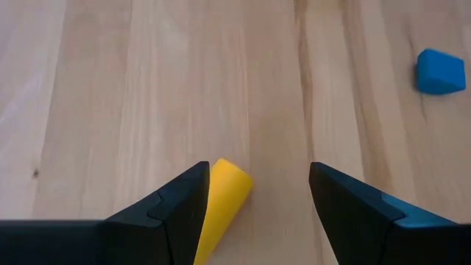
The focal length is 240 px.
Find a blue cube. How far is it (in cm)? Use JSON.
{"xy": [440, 67], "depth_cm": 20.4}
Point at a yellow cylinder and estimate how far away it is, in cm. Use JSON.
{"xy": [231, 183], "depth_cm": 14.4}
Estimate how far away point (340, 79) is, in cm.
20.8
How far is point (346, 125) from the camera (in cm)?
19.9
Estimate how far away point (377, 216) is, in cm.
6.2
